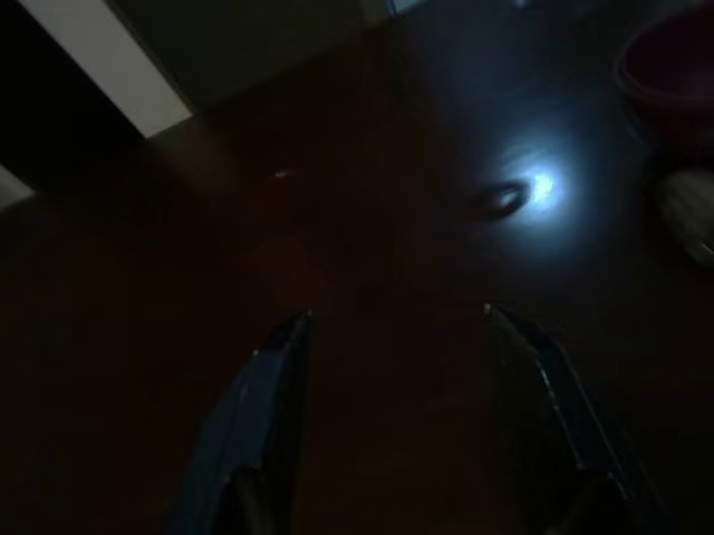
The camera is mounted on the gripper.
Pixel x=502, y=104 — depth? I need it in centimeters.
36.7cm
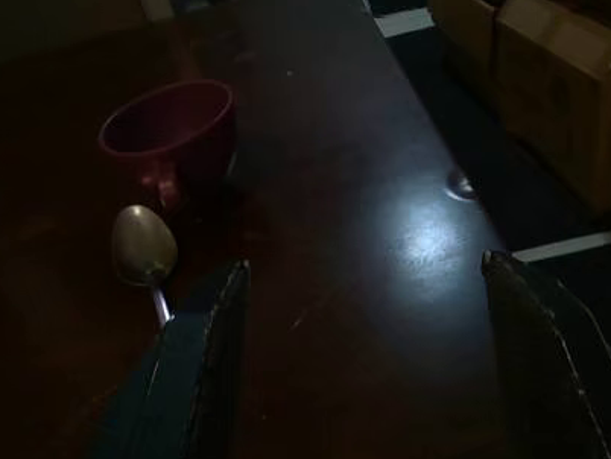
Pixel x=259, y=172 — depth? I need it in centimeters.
45.2cm
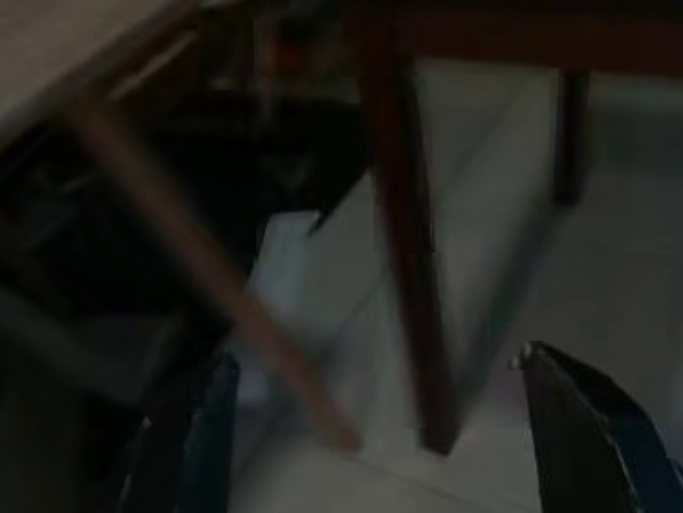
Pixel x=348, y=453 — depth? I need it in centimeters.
100.5cm
